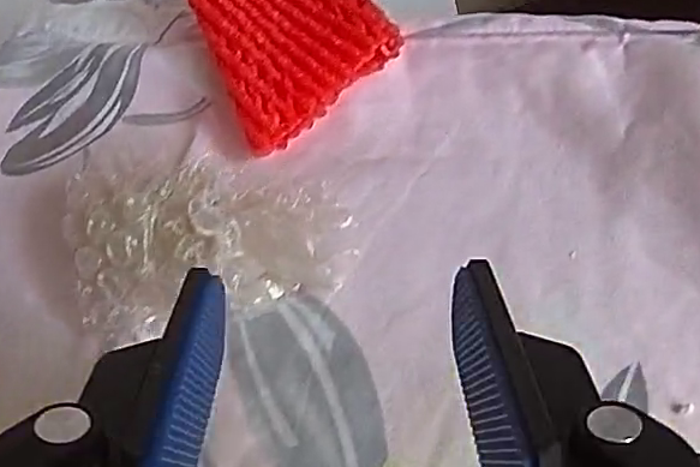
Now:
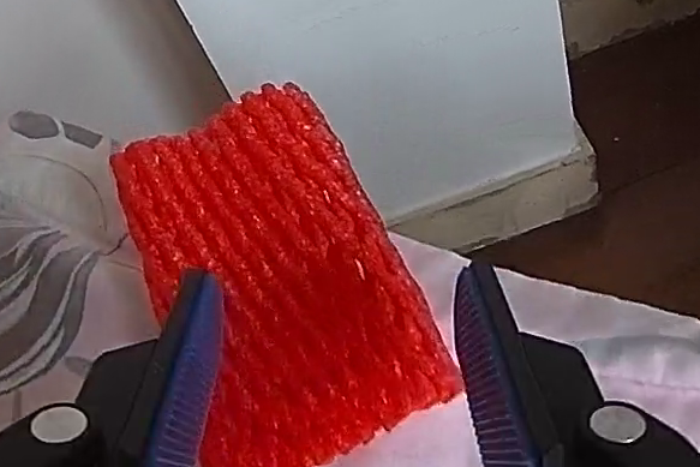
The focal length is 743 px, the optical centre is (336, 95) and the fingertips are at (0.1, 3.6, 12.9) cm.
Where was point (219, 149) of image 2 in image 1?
out of view
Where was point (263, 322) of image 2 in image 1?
[281, 45]
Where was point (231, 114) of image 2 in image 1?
out of view
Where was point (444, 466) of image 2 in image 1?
[396, 102]
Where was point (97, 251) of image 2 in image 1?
[146, 43]
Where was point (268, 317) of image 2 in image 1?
[286, 43]
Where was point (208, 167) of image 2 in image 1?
out of view
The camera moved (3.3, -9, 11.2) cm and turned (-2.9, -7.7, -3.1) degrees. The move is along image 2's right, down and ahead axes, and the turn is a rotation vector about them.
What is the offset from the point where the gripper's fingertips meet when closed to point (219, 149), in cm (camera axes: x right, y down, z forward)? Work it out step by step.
In image 1: out of view, so can't triangulate
Estimated depth ≈ 17.9 cm
Right of the camera = (x - centre x) × depth / focal length = (219 - 336) × 17.9 / 743 = -2.8 cm
Down from the camera = (y - centre y) × depth / focal length = (149 - 95) × 17.9 / 743 = 1.3 cm
Offset = (right, down, depth) - fingertips = (-2.8, 1.3, 17.9) - (0.1, 3.6, 12.9) = (-2.9, -2.3, 5.0) cm
Between the fingers? no
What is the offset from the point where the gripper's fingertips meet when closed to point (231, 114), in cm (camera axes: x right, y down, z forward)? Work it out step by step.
In image 1: out of view, so can't triangulate
Estimated depth ≈ 18.2 cm
Right of the camera = (x - centre x) × depth / focal length = (231 - 336) × 18.2 / 743 = -2.6 cm
Down from the camera = (y - centre y) × depth / focal length = (114 - 95) × 18.2 / 743 = 0.5 cm
Offset = (right, down, depth) - fingertips = (-2.6, 0.5, 18.2) - (0.1, 3.6, 12.9) = (-2.7, -3.1, 5.3) cm
Between the fingers? no
